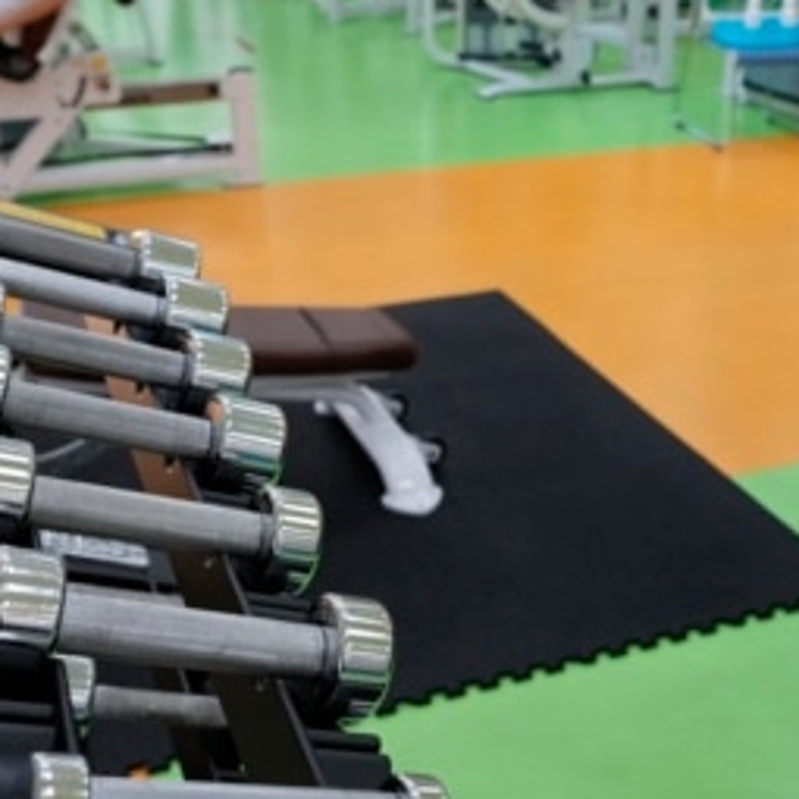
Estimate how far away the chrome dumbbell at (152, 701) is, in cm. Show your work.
Endpoints: (65, 691), (219, 699)
Real size ~ 9.0 cm
Size in the image = sqrt((219 - 65)**2 + (699 - 691)**2) = 154 px
Focal length ~ 1230 px
Distance = focal length * real size / size in the image = 1230 * 9.0 / 154 = 71.9 cm
